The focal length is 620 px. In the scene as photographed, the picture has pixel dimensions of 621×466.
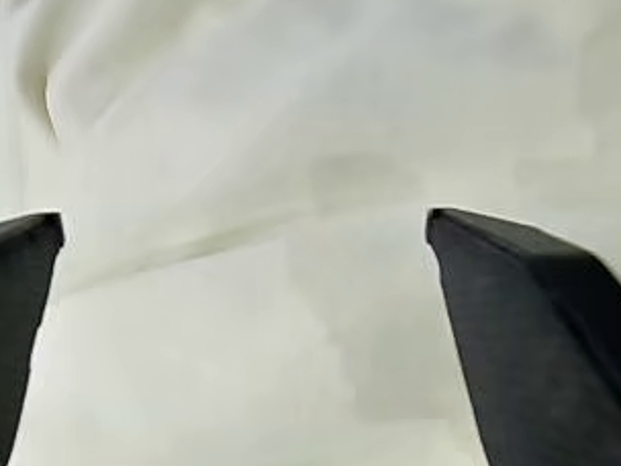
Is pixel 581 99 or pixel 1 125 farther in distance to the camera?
pixel 1 125

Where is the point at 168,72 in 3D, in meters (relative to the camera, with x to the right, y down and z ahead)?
(-0.056, -0.064, 0.241)

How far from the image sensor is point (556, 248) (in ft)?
0.245

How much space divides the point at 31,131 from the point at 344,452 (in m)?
0.193

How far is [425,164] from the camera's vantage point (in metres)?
0.193

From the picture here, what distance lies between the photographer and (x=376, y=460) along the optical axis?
17.6cm

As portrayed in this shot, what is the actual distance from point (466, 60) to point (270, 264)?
9.1 centimetres

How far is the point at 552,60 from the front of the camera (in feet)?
0.613

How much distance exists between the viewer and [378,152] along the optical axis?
0.198m

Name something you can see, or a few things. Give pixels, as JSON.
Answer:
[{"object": "T-shirt", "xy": [352, 107]}]

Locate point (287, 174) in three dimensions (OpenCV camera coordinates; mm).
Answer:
(-8, -20, 206)

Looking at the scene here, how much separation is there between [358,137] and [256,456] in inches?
4.13

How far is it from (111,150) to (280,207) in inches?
3.32

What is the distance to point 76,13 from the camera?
268 millimetres

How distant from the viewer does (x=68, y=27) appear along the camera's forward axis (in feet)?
0.882

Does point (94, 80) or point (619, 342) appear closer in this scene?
point (619, 342)

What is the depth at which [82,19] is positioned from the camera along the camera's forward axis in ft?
0.873

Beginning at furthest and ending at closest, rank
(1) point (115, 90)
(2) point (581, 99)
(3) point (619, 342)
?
1. (1) point (115, 90)
2. (2) point (581, 99)
3. (3) point (619, 342)
